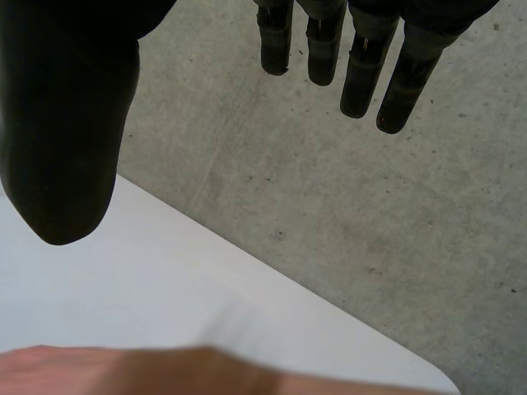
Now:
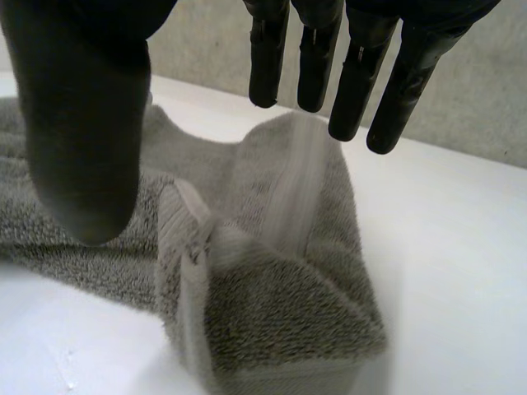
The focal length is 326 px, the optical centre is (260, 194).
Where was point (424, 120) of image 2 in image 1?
[290, 258]
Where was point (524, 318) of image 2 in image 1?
out of view
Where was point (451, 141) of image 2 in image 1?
[307, 281]
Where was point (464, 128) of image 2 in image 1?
[318, 274]
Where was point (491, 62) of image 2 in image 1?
[342, 230]
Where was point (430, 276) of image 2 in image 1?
out of view
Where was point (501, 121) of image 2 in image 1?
[344, 276]
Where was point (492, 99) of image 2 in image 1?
[339, 257]
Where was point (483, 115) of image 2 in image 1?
[332, 267]
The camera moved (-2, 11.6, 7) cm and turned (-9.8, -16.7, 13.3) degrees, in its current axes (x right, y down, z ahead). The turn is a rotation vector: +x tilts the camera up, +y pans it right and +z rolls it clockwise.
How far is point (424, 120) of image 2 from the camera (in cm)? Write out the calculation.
Match in image 1: (290, 258)
Lens distortion: small
Corrected for the turn = (290, 258) rotated by (9.8, 16.7, -13.3) degrees = (398, 184)
Shift in y = 184 - 120 = 64 px
Pixels from centre = 184 - 194 = -10 px
Depth = (focal length * move down - pixels from centre * move ahead) / shift = (326 * 11.6 - (-10) * 7) / 64 = (3781.6 - (-70)) / 64 = 3851.6 / 64 = 60.2 cm
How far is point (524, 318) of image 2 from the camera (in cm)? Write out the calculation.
Match in image 1: out of view, so can't triangulate
Depth ~ 30.8 cm
